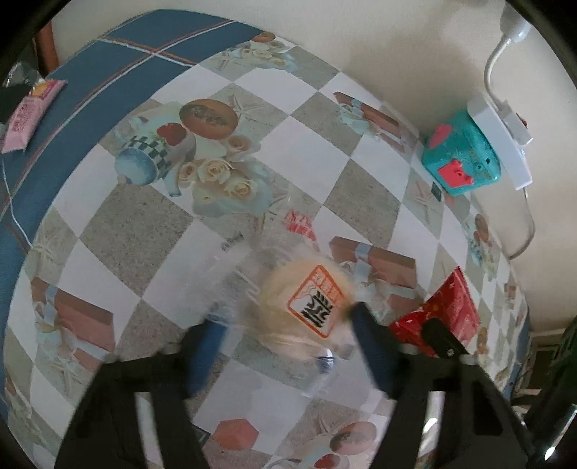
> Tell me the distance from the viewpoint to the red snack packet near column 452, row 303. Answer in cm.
13.8
